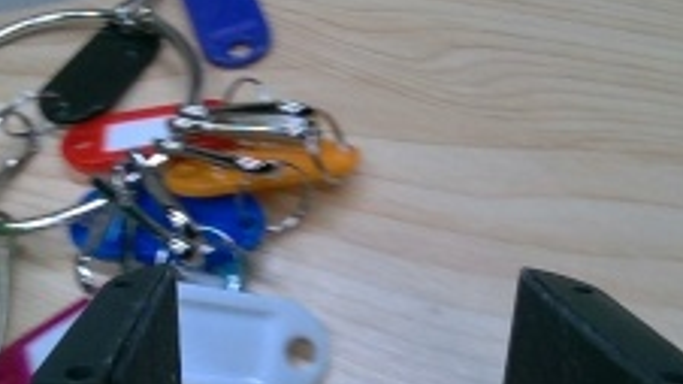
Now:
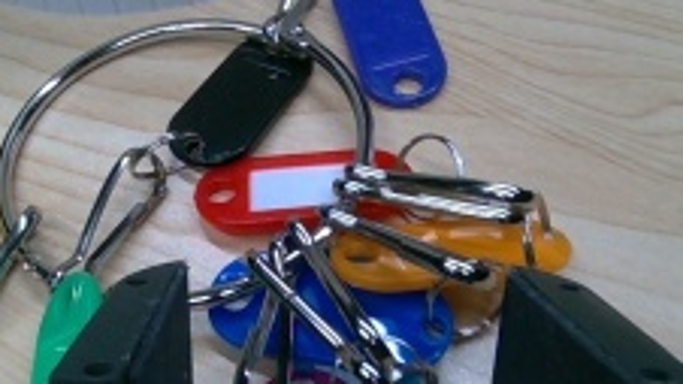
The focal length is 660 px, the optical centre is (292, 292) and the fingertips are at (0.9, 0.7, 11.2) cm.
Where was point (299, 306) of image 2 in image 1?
[136, 214]
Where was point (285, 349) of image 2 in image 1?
[126, 249]
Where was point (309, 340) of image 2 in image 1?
[146, 240]
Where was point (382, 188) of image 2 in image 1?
[204, 121]
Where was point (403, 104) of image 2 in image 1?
[235, 64]
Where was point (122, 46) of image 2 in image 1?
[0, 37]
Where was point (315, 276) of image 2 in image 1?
[150, 193]
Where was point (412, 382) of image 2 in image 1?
[231, 266]
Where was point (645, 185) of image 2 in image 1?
[429, 110]
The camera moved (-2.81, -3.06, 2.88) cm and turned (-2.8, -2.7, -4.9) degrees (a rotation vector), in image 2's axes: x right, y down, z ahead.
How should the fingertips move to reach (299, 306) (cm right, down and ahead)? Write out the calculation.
Same point in image 1: (136, 214)
Lens distortion: small
With the camera's turn undone = (136, 214) rotated by (2.8, 2.7, 4.9) degrees = (176, 170)
Shift in y = 170 − 306 = -136 px
Pixels from centre = 170 − 292 = -122 px
Depth = (focal length × move down − pixels from centre × move ahead) ÷ shift = (660 × (-3.06) − (-122) × 2.88) ÷ (-136) = (-2019.6 − (-351.36)) ÷ (-136) = -1668.24 ÷ (-136) = 12.3 cm
Right of the camera = (x − centre x) × depth ÷ focal length = (299 − 292) × 12.3 ÷ 660 = 0.1 cm
Down from the camera = (y − centre y) × depth ÷ focal length = (306 − 292) × 12.3 ÷ 660 = 0.3 cm
From the fingertips = (right, down, depth) − fingertips = (0.1, 0.3, 12.3) − (0.9, 0.7, 11.2) = (-0.8, -0.4, 1.1) cm
Would the fingertips close on that exact spot? maybe
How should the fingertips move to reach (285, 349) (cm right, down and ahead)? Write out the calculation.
Same point in image 1: (126, 249)
Lens distortion: small
With the camera's turn undone = (126, 249) rotated by (2.8, 2.7, 4.9) degrees = (164, 204)
Shift in y = 204 − 349 = -145 px
Pixels from centre = 204 − 292 = -88 px
Depth = (focal length × move down − pixels from centre × move ahead) ÷ shift = (660 × (-3.06) − (-88) × 2.88) ÷ (-145) = (-2019.6 − (-253.44)) ÷ (-145) = -1766.16 ÷ (-145) = 12.2 cm
Right of the camera = (x − centre x) × depth ÷ focal length = (285 − 292) × 12.2 ÷ 660 = -0.1 cm
Down from the camera = (y − centre y) × depth ÷ focal length = (349 − 292) × 12.2 ÷ 660 = 1.1 cm
From the fingertips = (right, down, depth) − fingertips = (-0.1, 1.1, 12.2) − (0.9, 0.7, 11.2) = (-1.0, 0.4, 1.0) cm
Would the fingertips close on that exact spot? maybe
